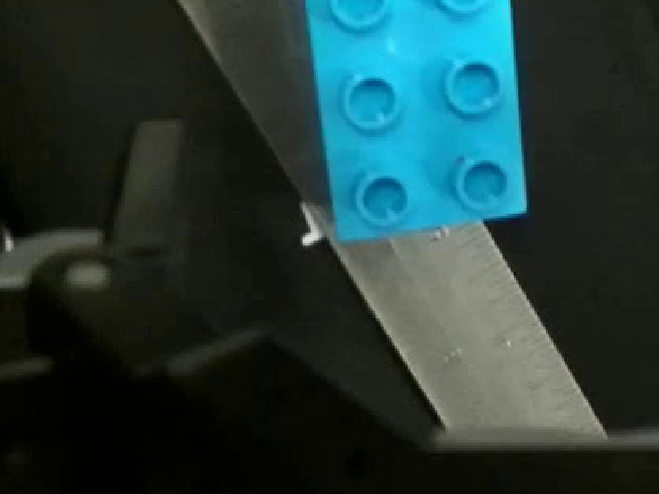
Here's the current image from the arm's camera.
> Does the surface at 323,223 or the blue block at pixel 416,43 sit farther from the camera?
surface at 323,223
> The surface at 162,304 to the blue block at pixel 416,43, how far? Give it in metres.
0.081
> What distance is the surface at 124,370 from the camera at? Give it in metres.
0.099
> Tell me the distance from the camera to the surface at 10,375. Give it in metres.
0.111
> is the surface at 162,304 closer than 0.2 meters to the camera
Yep.
